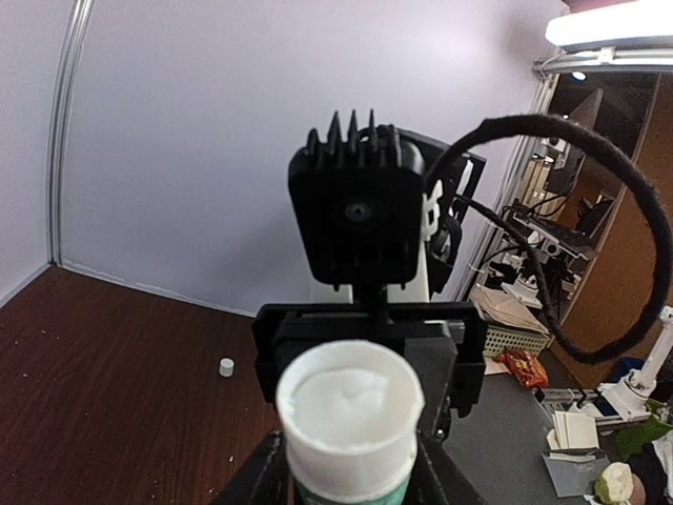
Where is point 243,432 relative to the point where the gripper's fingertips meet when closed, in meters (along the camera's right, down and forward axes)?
(-0.152, 0.197, 0.376)

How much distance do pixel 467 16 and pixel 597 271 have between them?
2680 mm

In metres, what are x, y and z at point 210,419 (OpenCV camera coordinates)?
(-0.202, 0.233, 0.471)

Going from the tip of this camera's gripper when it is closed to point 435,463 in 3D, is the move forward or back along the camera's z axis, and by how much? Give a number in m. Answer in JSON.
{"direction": "back", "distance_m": 0.021}

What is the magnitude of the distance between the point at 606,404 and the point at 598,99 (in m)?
0.80

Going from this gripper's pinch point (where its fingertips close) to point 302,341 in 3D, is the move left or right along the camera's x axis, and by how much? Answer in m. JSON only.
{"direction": "left", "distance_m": 0.018}

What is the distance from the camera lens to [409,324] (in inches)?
5.33

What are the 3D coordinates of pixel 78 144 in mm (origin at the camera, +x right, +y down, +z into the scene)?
(-596, -265, 607)

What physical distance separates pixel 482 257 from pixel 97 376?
828mm

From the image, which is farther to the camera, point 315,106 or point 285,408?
point 315,106

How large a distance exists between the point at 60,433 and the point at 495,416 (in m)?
0.78

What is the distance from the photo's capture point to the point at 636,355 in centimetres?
203.5

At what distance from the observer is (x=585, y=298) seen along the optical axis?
252.1cm

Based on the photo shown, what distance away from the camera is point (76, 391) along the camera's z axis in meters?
0.40

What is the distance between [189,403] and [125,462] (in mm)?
148

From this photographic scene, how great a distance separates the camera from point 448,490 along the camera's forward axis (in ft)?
0.20

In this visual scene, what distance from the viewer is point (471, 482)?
484 millimetres

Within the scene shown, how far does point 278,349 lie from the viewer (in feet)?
0.44

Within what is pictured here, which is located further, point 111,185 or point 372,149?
point 111,185

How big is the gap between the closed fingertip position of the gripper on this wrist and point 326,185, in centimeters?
7.4

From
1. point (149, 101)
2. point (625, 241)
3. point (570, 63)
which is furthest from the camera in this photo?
point (625, 241)

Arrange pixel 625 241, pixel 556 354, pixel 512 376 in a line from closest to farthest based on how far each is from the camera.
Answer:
1. pixel 512 376
2. pixel 625 241
3. pixel 556 354

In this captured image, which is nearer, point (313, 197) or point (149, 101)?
point (313, 197)

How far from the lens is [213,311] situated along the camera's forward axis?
0.72m

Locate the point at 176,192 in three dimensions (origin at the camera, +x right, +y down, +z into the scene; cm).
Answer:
(-35.9, -15.1, 68.4)

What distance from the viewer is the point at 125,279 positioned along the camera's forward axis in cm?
74.5

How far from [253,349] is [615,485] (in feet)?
2.48
